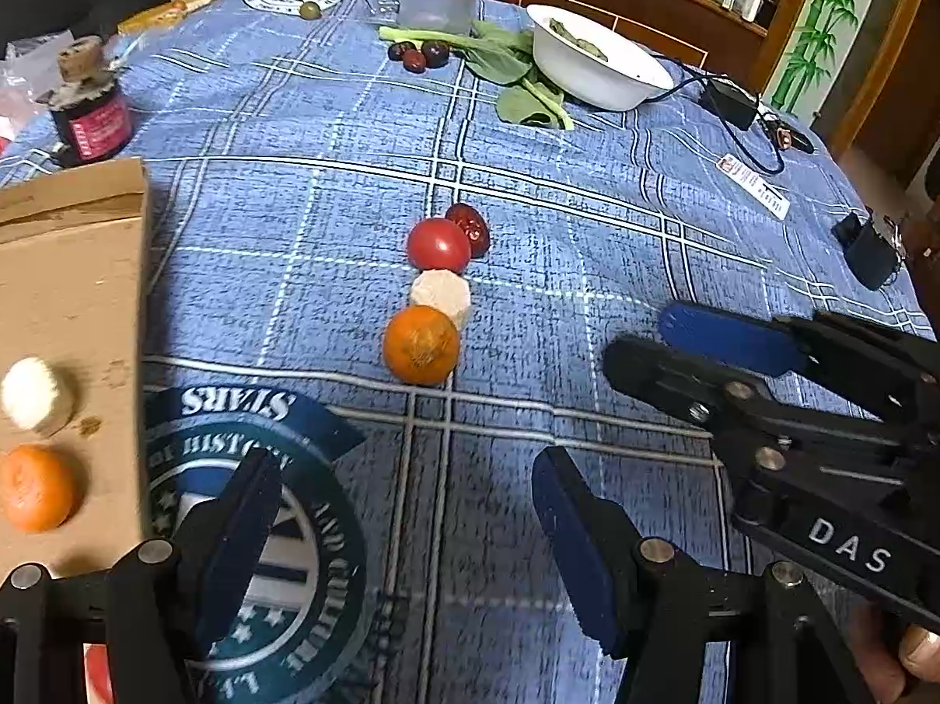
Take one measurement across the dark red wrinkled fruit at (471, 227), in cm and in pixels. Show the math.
Real span ≈ 3.1 cm
Endpoints: (455, 204), (487, 251)
Span in the image = √((487 - 455)² + (251 - 204)²) = 57 px
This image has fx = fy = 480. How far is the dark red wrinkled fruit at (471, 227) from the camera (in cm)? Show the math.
Distance from the camera = focal length · real span / span in the image = 480 · 3.1 / 57 = 26.1 cm
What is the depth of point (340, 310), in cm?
22.6
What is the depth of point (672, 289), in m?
0.261
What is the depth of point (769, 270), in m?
0.281
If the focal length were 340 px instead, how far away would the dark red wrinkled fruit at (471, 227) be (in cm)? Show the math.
Distance from the camera = focal length · real span / span in the image = 340 · 3.1 / 57 = 18.5 cm
